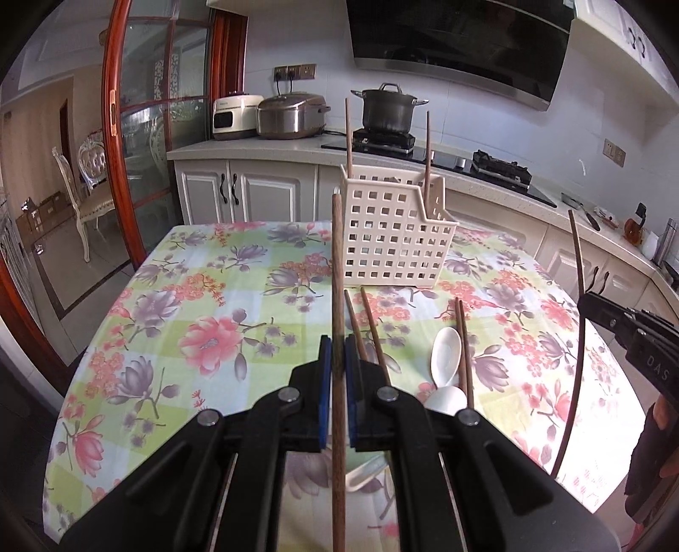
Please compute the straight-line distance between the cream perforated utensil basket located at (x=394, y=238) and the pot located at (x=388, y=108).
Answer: 0.715 meters
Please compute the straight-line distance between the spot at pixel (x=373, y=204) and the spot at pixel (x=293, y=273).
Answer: 0.156 meters
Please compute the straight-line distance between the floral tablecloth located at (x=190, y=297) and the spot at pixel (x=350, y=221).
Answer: 0.231 meters
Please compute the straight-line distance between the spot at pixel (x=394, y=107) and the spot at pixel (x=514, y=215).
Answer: 0.540 meters
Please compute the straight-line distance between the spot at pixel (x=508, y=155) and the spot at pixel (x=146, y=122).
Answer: 1.768 meters
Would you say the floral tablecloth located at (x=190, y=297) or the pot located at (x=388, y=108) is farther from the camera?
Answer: The pot lies farther out.
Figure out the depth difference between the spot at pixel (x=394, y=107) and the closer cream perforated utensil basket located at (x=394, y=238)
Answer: Around 0.444 meters deeper.
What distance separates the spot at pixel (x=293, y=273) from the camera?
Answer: 0.371 meters.
